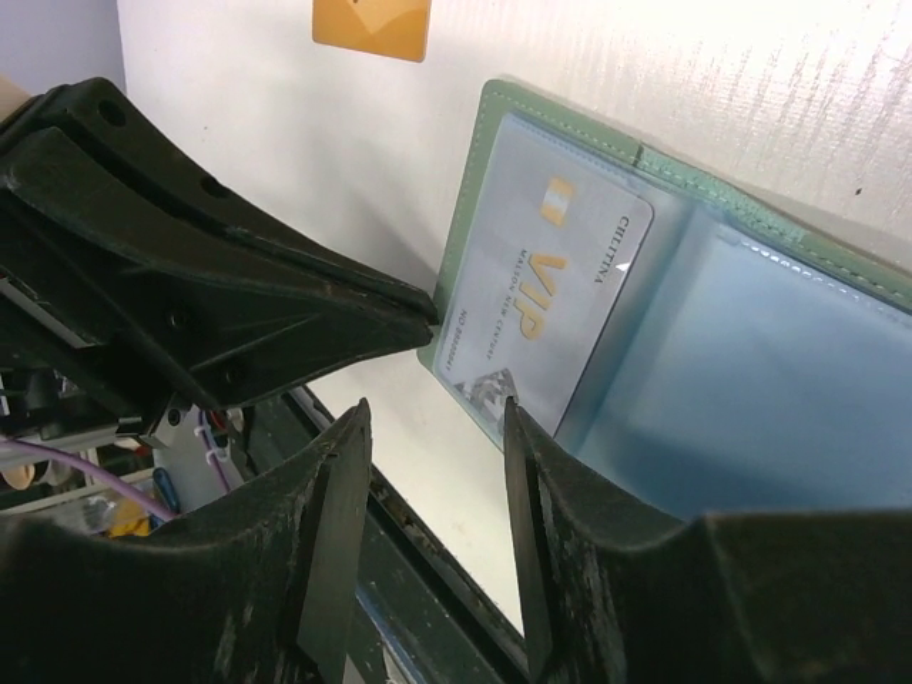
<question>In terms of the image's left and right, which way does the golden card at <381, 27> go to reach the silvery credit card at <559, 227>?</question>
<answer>right</answer>
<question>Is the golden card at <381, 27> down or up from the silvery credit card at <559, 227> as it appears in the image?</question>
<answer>up</answer>
